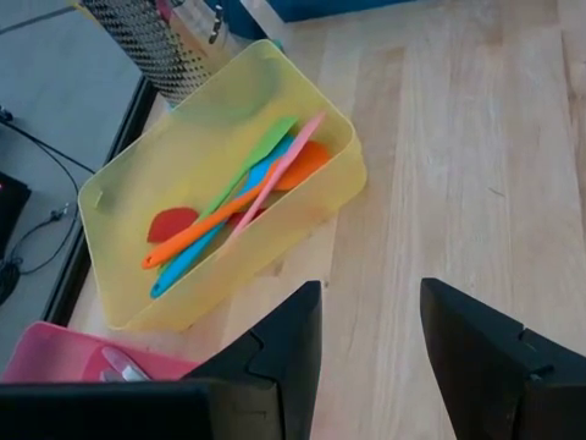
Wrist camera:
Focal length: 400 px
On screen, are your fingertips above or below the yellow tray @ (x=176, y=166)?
In the photo, the fingertips are below the yellow tray @ (x=176, y=166).

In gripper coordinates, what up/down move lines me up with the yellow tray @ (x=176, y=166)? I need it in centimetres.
Go 3.4 cm down.

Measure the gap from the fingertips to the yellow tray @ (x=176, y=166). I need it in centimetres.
About 38.4 cm from the yellow tray @ (x=176, y=166).

